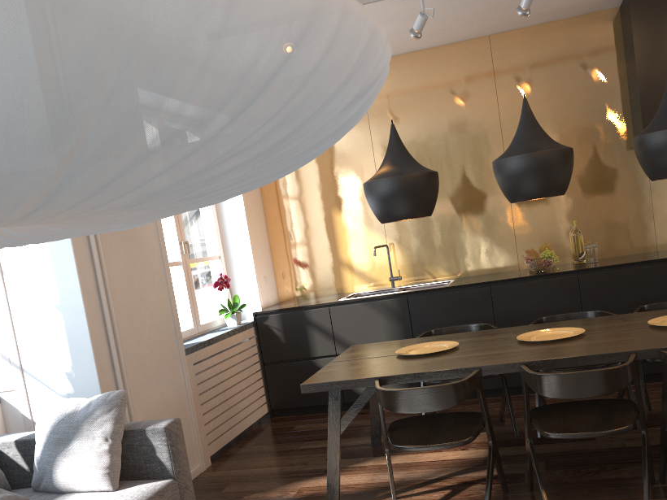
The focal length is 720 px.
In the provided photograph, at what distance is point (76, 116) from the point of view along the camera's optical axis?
0.69 m

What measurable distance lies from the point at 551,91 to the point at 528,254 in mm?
1304

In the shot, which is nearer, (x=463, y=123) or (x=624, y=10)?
(x=624, y=10)

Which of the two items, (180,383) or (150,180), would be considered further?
(180,383)

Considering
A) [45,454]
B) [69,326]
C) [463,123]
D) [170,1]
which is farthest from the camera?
[463,123]

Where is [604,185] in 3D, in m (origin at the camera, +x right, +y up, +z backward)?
(2.16, 0.51, -5.72)

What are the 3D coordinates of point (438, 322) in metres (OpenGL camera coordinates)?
(0.79, -0.55, -5.42)

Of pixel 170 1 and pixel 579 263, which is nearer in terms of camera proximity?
pixel 170 1

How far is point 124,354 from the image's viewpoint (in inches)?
158

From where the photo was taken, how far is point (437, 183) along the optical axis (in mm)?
3853

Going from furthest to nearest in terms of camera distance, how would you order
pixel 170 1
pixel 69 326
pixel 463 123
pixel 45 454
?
pixel 463 123
pixel 69 326
pixel 45 454
pixel 170 1

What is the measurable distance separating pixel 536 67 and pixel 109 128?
5570 millimetres

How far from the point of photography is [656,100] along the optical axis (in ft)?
16.9

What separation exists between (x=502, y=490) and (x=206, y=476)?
77.7 inches

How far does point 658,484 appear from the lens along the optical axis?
3.26 meters

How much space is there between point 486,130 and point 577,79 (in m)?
0.79

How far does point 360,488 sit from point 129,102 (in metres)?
3.47

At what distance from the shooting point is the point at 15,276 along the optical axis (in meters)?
3.85

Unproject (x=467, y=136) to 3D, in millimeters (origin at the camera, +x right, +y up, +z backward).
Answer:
(1100, 923, -5986)

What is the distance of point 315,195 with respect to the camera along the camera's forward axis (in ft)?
20.9

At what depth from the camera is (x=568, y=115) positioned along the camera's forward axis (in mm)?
5772

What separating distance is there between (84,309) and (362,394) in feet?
4.95

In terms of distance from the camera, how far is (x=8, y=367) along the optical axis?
3892 mm
